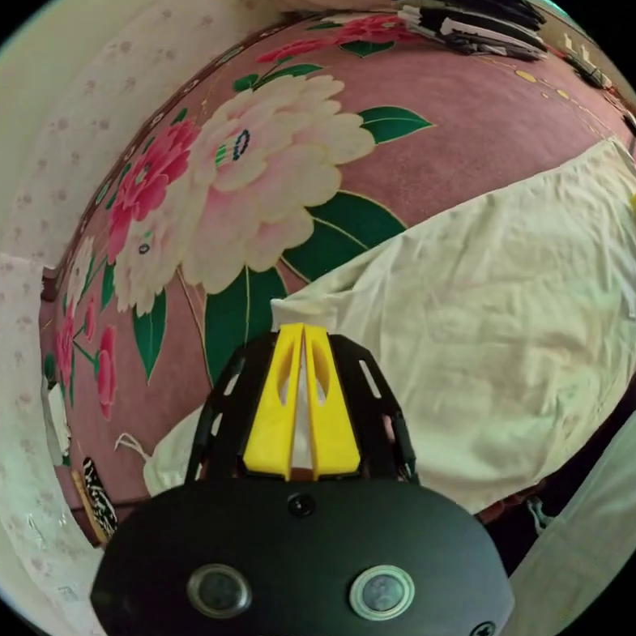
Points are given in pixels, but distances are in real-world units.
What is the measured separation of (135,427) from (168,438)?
19.3cm

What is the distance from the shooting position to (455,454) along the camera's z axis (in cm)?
14.0

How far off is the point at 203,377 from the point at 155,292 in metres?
0.21

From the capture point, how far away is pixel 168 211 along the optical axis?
1.273 ft

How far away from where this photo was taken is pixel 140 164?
0.57 meters

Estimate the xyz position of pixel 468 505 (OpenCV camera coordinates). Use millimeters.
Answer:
(129, 154, 125)

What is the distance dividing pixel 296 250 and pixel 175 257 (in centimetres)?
24.4

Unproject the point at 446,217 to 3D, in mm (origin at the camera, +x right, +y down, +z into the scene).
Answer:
(118, -92, 180)

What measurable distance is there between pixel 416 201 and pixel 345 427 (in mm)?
230

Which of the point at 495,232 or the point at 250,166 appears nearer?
the point at 495,232

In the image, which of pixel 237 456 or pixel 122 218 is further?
pixel 122 218

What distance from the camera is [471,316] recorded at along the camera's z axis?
0.517 feet

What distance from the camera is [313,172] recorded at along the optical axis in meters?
0.26

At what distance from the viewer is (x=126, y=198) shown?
542 mm

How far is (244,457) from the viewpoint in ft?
0.19

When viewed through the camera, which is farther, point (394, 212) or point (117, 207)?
point (117, 207)

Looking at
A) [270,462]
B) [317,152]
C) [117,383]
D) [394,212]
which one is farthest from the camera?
[117,383]

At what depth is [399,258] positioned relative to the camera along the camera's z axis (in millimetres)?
187

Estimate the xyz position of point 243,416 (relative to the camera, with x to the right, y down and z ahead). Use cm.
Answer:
(-2.5, 3.3, 7.0)

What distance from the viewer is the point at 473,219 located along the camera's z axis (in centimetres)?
16.9

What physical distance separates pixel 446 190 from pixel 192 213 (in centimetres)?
39.4

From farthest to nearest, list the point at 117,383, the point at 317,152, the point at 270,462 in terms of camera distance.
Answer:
1. the point at 117,383
2. the point at 317,152
3. the point at 270,462

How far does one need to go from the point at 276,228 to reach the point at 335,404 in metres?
0.24
